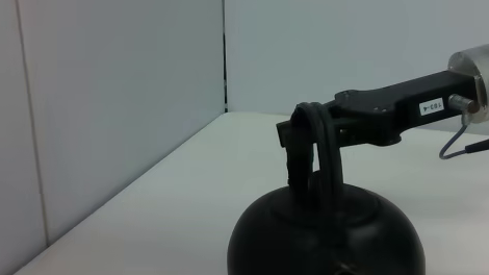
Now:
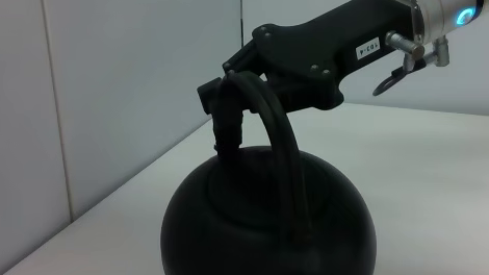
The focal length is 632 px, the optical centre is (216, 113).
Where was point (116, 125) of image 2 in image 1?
[94, 146]
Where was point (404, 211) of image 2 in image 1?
hidden
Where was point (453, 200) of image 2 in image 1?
[441, 223]
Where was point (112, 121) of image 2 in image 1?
[91, 141]
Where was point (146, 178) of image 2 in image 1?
[125, 201]
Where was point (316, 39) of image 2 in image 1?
moved
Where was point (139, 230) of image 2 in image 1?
[119, 257]
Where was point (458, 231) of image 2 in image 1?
[448, 257]
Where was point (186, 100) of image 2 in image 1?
[167, 119]
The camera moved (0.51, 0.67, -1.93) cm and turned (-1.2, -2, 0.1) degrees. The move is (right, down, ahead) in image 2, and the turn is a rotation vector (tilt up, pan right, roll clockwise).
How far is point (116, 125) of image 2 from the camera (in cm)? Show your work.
Match in image 1: (94, 146)
Lens distortion: small
With the camera's turn undone = (94, 146) rotated by (1.2, 2, -0.1) degrees = (117, 133)
Parallax in y = 133 − 125 = 8 px, too small to triangulate
Depth by eye ≈ 65.9 cm
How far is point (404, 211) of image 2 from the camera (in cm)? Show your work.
Match in image 1: hidden, so can't triangulate
Depth by eye ≈ 58.7 cm
